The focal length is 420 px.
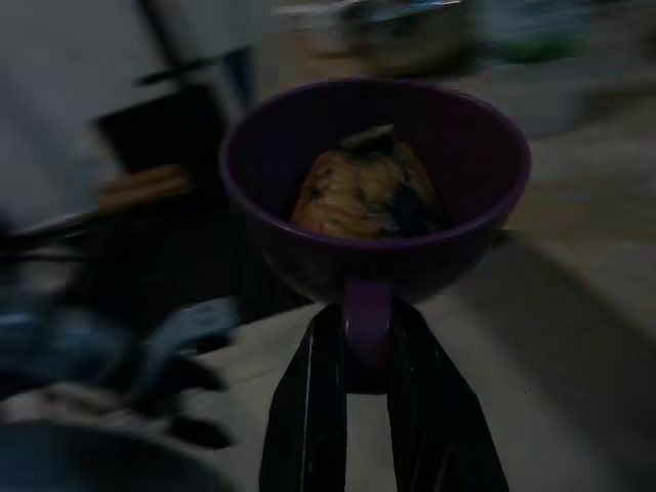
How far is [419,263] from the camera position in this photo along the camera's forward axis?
0.10m

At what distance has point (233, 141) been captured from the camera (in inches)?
5.20

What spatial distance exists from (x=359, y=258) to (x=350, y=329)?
0.02 metres

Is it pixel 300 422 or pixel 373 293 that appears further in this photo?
pixel 373 293

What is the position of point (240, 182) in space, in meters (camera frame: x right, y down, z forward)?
(-0.029, -0.019, 0.135)

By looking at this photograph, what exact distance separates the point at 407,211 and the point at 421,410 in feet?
0.26

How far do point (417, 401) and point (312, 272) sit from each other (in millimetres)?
48

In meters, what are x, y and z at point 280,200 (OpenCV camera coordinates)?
(-0.019, -0.016, 0.161)

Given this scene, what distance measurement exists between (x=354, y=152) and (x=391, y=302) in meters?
0.07

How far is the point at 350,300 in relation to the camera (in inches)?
3.67

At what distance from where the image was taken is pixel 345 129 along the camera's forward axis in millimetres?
168

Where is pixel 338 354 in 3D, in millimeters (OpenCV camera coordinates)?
(2, 21, 78)

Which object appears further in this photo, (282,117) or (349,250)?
(282,117)

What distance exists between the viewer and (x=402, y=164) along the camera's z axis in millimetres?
147

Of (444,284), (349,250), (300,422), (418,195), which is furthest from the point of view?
(418,195)

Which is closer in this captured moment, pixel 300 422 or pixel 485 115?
pixel 300 422

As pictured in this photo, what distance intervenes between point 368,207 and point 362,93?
0.173ft

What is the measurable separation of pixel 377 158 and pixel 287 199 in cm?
4.0

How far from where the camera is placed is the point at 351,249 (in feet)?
0.30

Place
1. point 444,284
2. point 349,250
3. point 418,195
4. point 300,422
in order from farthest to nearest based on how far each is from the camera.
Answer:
point 418,195, point 444,284, point 349,250, point 300,422

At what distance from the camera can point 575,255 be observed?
0.673 ft

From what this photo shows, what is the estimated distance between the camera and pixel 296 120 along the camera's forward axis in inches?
6.23

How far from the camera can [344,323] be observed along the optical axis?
89mm
